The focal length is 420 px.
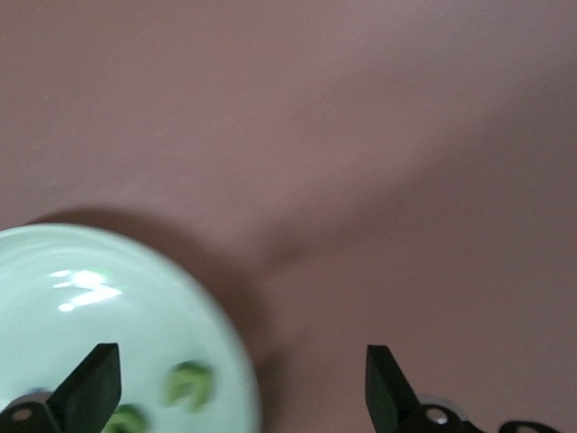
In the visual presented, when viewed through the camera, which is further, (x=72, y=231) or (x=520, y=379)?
(x=520, y=379)

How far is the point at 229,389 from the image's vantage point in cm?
22.7

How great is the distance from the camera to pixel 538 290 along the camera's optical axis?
22.9 centimetres

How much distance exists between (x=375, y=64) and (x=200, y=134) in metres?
0.097

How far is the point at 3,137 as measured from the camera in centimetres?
22.4

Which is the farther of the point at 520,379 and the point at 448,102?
the point at 520,379

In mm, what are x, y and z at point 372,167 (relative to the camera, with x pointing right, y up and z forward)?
(44, 26, 221)

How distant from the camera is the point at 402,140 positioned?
0.219m

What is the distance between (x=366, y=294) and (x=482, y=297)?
2.44 inches

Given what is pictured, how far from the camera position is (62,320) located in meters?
0.235

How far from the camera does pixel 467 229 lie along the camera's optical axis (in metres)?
0.225

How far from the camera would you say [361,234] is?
227mm

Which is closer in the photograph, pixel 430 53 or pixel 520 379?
pixel 430 53

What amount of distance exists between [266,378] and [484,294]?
0.421 feet

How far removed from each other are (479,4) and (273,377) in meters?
0.223

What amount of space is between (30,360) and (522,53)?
0.315m

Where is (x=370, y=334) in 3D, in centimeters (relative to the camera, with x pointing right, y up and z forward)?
(4.5, -6.5, 23.5)

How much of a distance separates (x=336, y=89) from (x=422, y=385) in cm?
16.9

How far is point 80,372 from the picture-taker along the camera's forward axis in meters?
0.124

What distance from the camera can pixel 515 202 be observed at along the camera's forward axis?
0.729 feet

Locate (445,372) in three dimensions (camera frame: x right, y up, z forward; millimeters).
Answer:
(87, -87, 237)
